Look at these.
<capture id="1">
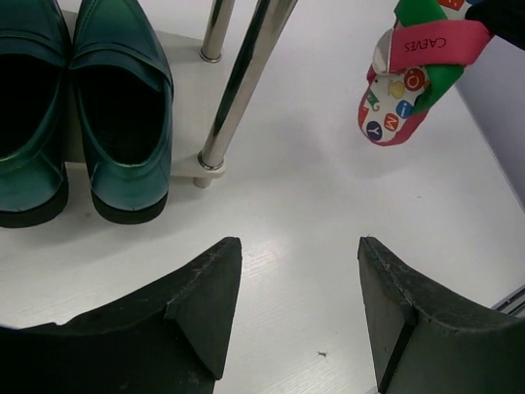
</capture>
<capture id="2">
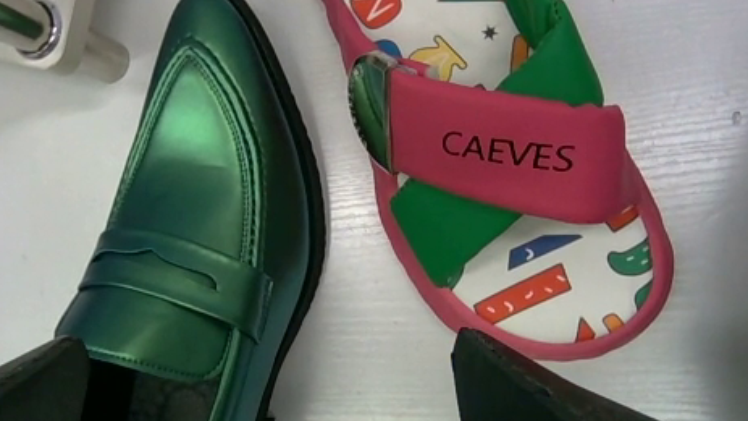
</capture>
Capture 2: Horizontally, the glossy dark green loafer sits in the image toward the left.
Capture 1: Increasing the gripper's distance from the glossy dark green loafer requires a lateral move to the right.
